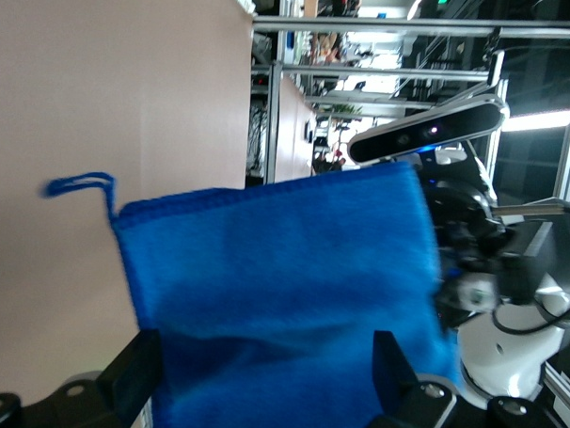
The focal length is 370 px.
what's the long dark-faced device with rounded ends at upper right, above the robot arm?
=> a camera bar
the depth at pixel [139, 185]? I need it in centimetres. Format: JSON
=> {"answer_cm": 69.1}
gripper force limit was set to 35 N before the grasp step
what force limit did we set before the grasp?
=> The gripper force limit was set to 35 N.
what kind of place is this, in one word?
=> lab
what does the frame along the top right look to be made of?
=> It looks like metal, probably aluminium.
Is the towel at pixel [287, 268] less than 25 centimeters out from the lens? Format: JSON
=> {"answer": true}
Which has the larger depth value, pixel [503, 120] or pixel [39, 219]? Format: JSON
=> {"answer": "pixel [39, 219]"}
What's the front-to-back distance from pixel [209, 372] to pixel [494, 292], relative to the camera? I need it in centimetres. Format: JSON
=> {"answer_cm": 6.8}
